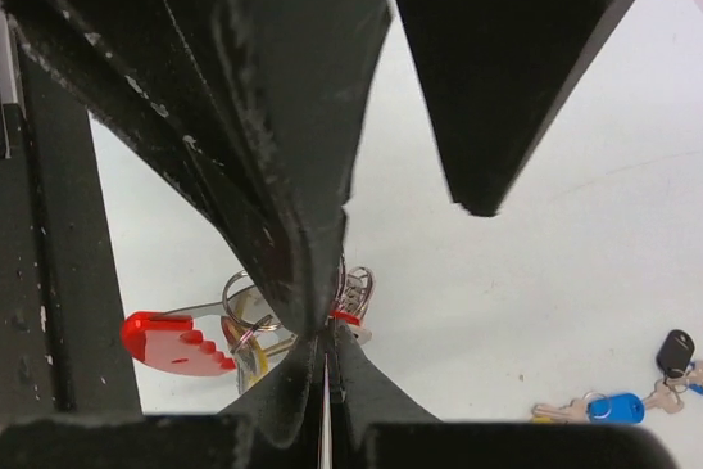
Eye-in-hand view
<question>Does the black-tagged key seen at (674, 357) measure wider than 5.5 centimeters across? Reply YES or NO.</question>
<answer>NO.</answer>
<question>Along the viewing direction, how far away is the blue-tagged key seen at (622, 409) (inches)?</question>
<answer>14.1 inches.</answer>
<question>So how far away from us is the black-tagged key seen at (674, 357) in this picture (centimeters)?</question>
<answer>38.8 centimeters.</answer>
